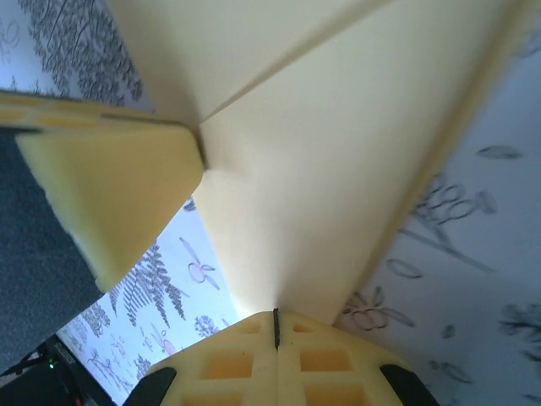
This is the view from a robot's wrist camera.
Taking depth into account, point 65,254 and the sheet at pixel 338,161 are 5.5 cm apart.
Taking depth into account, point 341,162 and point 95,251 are 5.1 cm apart.
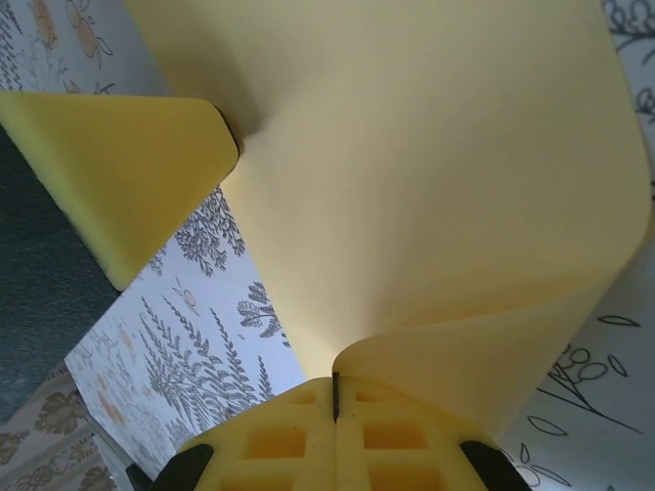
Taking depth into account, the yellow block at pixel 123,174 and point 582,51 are 7.2 cm apart.
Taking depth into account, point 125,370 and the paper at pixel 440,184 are 30.3 cm apart.
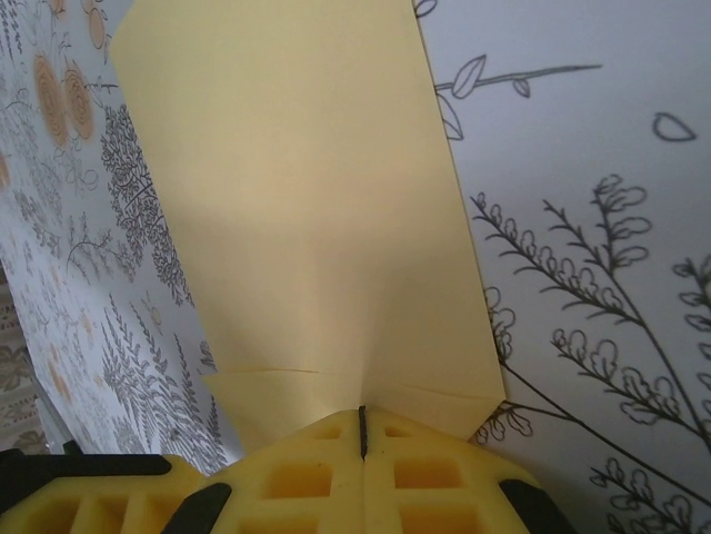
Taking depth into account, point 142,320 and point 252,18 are 14.2 cm apart.
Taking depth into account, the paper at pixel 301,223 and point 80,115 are 13.9 cm apart.
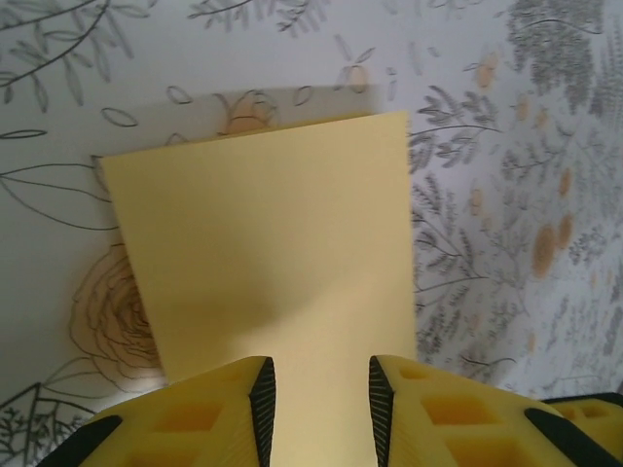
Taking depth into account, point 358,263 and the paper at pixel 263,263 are 4.3 cm apart.
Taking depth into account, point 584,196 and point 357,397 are 27.2 cm apart.
